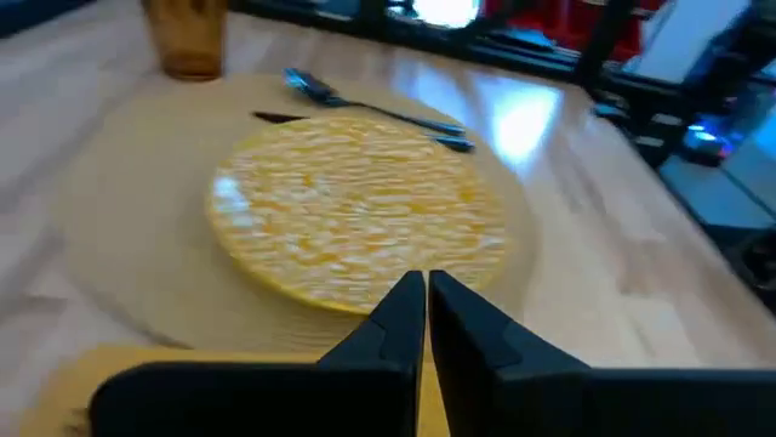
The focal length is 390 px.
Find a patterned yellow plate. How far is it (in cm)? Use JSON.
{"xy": [348, 204], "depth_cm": 31.0}
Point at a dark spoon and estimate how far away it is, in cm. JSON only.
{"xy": [300, 79], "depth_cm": 42.3}
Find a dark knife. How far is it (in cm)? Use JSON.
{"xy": [454, 143], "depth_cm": 40.8}
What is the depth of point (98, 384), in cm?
18.1
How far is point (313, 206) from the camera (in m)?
0.298
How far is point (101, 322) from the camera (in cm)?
20.8
